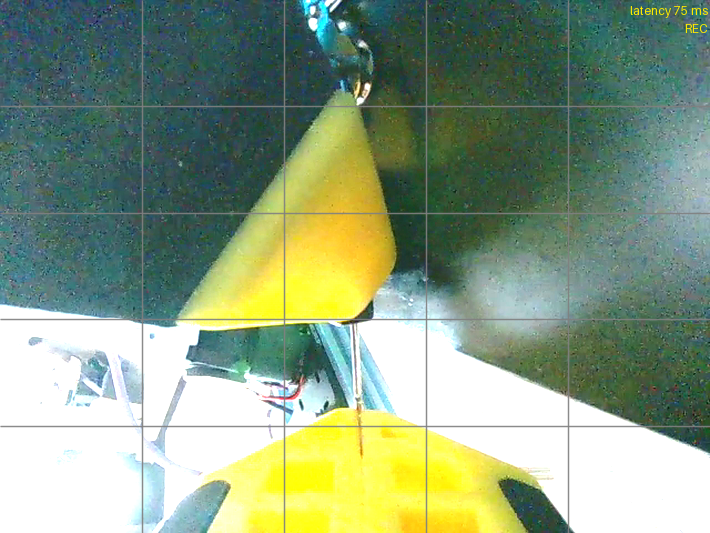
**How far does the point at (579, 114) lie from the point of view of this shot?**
0.053 metres

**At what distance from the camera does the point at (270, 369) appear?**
0.445 metres

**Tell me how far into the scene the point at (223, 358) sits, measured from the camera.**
0.383 metres

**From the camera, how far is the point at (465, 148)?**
0.070 metres

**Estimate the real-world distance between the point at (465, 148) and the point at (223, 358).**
0.354 metres

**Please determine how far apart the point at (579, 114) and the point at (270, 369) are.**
0.427 metres

